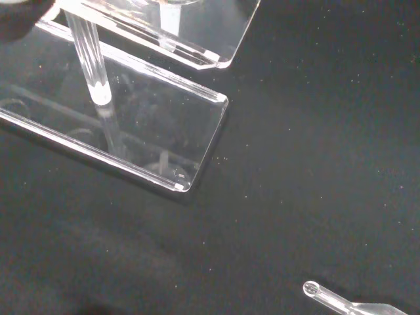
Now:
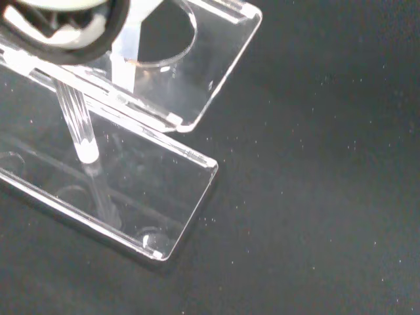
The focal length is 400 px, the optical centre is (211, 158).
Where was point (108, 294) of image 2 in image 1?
[134, 226]
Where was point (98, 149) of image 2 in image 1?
[111, 91]
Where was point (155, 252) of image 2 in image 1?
[176, 184]
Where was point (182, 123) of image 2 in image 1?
[220, 60]
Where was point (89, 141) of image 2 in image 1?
[102, 83]
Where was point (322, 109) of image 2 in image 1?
[327, 42]
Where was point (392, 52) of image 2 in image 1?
out of view
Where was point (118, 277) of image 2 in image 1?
[141, 210]
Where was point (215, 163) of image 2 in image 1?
[225, 98]
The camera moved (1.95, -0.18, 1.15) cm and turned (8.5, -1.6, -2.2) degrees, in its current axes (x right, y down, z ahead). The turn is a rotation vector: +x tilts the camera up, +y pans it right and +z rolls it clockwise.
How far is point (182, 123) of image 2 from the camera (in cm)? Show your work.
Same point in image 1: (220, 60)
Lens distortion: small
Corrected for the turn = (220, 60) rotated by (-8.5, 1.6, 2.2) degrees = (233, 122)
Parallax in x = 233 − 182 = 51 px
Pixels from centre = 233 − 211 = 22 px
Depth = (focal length × move right − pixels from centre × move ahead) ÷ parallax = (400 × 1.95 − 22 × 1.15) ÷ 51 = (780 − 25.3) ÷ 51 = 754.7 ÷ 51 = 14.8 cm
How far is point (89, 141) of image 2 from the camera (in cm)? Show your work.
Same point in image 1: (102, 83)
Lens distortion: small
Corrected for the turn = (102, 83) rotated by (-8.5, 1.6, 2.2) degrees = (117, 140)
Parallax in x = 117 − 89 = 28 px
Pixels from centre = 117 − 211 = -94 px
Depth = (focal length × move right − pixels from centre × move ahead) ÷ parallax = (400 × 1.95 − (-94) × 1.15) ÷ 28 = (780 − (-108.1)) ÷ 28 = 888.1 ÷ 28 = 31.7 cm
